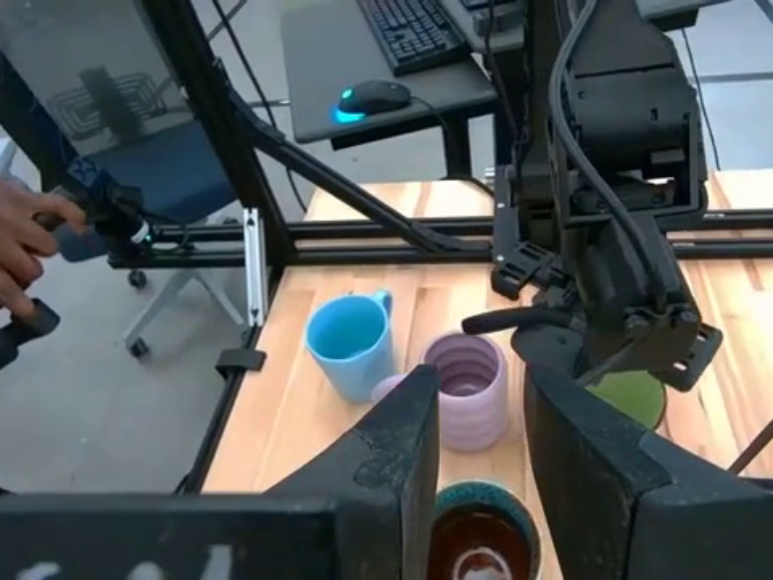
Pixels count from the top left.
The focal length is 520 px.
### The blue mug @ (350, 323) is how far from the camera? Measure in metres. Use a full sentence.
In camera coordinates, the blue mug @ (350, 323) has a depth of 0.583m.

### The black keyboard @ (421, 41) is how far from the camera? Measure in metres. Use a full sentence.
In camera coordinates, the black keyboard @ (421, 41) has a depth of 1.001m.

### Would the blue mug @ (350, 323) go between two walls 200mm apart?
yes

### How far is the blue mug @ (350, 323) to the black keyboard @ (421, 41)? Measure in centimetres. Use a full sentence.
Measured point to point, the blue mug @ (350, 323) and the black keyboard @ (421, 41) are 66.9cm apart.

